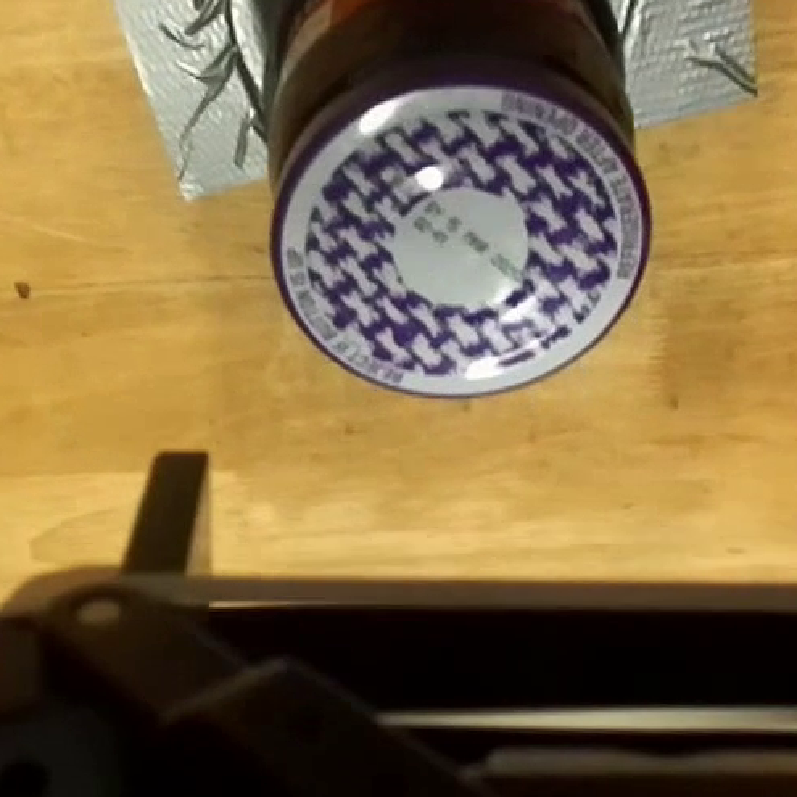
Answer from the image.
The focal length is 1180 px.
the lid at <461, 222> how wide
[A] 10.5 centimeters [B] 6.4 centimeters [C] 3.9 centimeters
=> B
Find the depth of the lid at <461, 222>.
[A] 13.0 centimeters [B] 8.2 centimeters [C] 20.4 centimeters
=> C
